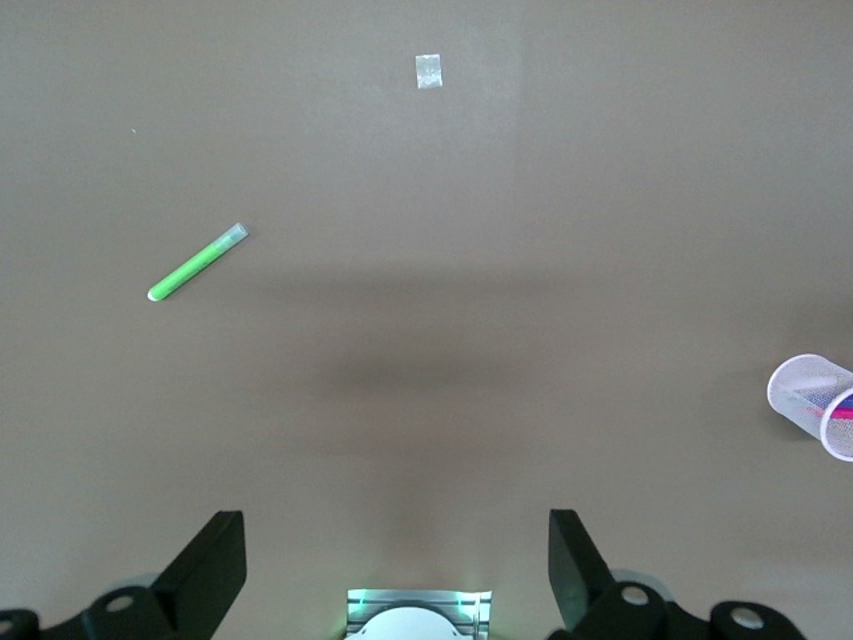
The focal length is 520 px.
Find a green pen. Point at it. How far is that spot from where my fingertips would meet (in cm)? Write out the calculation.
Where the fingertips would meet: pixel (398, 521), depth: about 16.4 cm
Green pen: pixel (235, 234), depth: about 54.9 cm
Ahead = object depth - fingertip depth = 54.9 - 16.4 = 38.5 cm
Right of the fingertips: about -19.8 cm
Down from the fingertips: about -16.0 cm
Distance = sqrt(ahead^2 + right^2 + down^2) = sqrt(38.5^2 + (-19.8)^2 + (-16.0)^2) = 46.2 cm
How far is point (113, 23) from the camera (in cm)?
49.2
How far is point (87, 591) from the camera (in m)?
0.70
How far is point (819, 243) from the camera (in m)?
0.56
